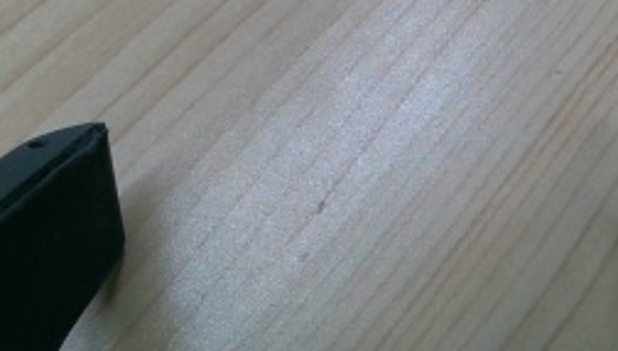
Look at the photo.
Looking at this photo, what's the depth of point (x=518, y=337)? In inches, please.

Approx. 3.6 in

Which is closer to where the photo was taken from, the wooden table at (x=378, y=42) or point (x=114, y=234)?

Point (x=114, y=234)

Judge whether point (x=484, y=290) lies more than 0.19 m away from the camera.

No

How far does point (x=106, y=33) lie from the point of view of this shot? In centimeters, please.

Approx. 11.6 cm

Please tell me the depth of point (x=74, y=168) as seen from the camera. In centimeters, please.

Approx. 7.5 cm

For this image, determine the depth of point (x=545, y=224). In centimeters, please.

Approx. 9.7 cm

